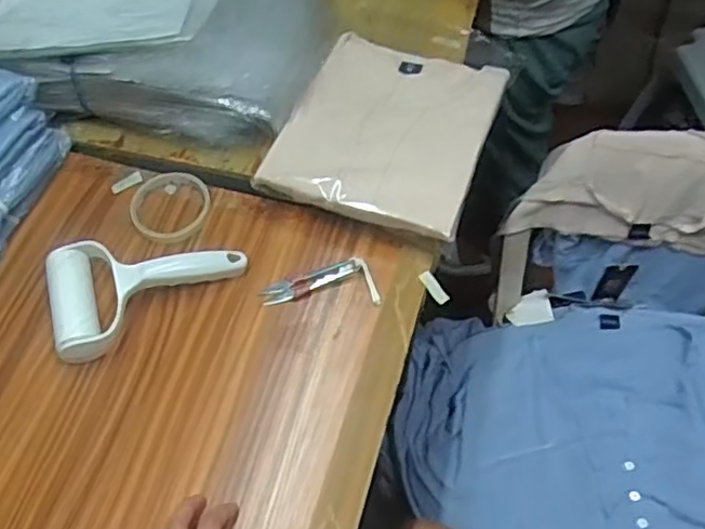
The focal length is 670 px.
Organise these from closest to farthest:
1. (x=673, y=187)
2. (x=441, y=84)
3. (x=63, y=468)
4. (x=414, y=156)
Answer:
(x=63, y=468), (x=414, y=156), (x=441, y=84), (x=673, y=187)

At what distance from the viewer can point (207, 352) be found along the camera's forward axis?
0.629 meters

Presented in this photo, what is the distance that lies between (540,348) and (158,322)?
0.580 metres

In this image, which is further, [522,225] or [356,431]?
[522,225]

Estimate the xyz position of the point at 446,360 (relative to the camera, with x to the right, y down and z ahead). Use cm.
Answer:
(13.4, 14.0, 98.2)

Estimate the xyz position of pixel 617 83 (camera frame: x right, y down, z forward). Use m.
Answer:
(0.689, -0.471, 1.819)

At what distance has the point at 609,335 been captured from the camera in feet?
3.179

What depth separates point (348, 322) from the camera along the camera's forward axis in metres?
0.644

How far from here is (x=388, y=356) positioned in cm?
62.5

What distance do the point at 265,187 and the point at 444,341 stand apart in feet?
1.463

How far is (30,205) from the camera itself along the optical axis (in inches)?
27.92

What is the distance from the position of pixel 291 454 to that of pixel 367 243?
0.231 m

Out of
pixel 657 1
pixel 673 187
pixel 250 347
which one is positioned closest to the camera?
pixel 250 347

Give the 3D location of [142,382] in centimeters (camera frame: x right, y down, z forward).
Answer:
(-19.6, 11.0, 60.8)

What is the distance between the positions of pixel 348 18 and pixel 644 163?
0.426 meters

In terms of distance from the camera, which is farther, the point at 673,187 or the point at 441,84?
the point at 673,187

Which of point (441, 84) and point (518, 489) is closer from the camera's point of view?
point (441, 84)

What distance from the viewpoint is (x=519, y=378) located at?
3.237ft

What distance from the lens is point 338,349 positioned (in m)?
0.630

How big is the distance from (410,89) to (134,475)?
0.500 meters

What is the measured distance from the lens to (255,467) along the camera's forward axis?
0.574 meters

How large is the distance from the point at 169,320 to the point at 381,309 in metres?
0.208

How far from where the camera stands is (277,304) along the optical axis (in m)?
0.652
